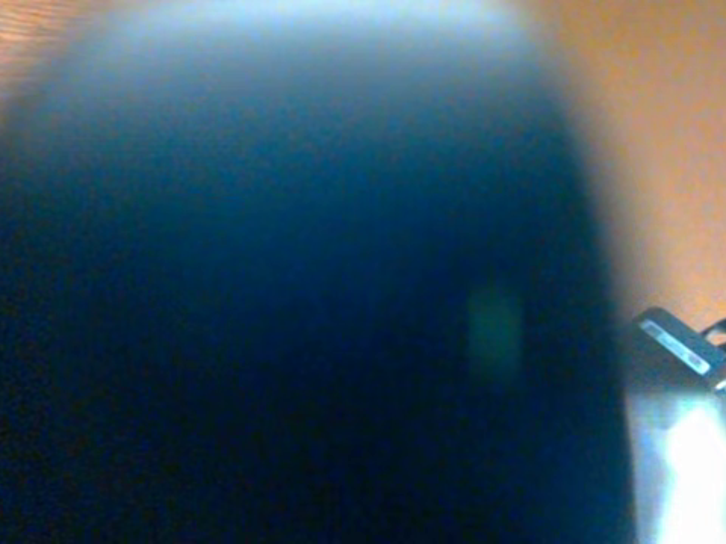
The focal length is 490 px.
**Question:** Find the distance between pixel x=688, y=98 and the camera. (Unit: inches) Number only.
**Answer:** 29.3

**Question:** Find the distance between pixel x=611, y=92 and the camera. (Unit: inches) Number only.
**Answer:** 29.7

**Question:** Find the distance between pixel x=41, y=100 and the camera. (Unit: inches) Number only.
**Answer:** 10.5

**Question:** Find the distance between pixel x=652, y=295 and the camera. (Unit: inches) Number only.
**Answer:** 32.6

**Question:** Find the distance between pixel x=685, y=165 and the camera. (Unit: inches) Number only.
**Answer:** 30.2

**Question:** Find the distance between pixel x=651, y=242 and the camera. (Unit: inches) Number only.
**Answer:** 31.6

